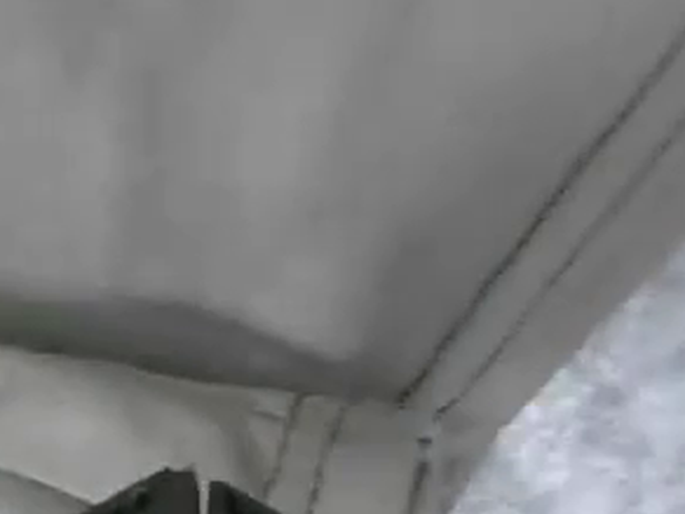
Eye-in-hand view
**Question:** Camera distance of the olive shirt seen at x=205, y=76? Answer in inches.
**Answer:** 5.7

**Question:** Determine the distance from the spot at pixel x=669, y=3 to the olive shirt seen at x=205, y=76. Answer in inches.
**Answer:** 2.4

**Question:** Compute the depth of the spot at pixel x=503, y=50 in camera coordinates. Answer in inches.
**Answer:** 5.6

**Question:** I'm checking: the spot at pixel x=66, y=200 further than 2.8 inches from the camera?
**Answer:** Yes

